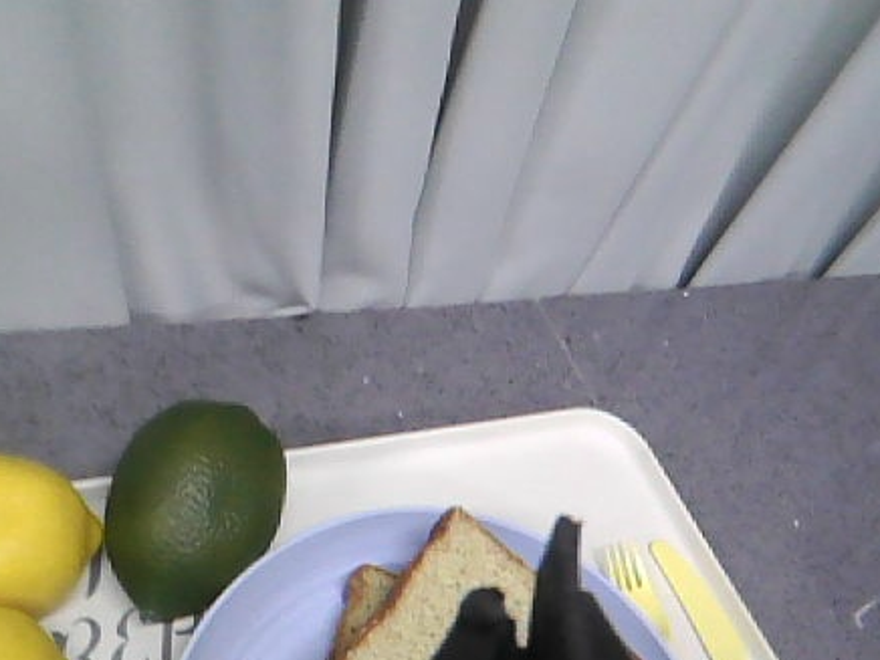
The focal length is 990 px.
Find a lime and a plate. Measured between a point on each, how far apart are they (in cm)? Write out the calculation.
Lime: pixel (200, 479), depth: about 37.0 cm
Plate: pixel (259, 650), depth: about 40.0 cm
Offset in the image plane: about 7.2 cm
Depth offset = 40.0 - 37.0 = 3.0 cm
Distance = sqrt(offset in the image plane^2 + depth offset^2) = sqrt(7.2^2 + 3.0^2) = 7.8 cm
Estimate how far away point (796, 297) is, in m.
0.742
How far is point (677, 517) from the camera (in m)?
0.534
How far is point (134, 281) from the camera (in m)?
0.473
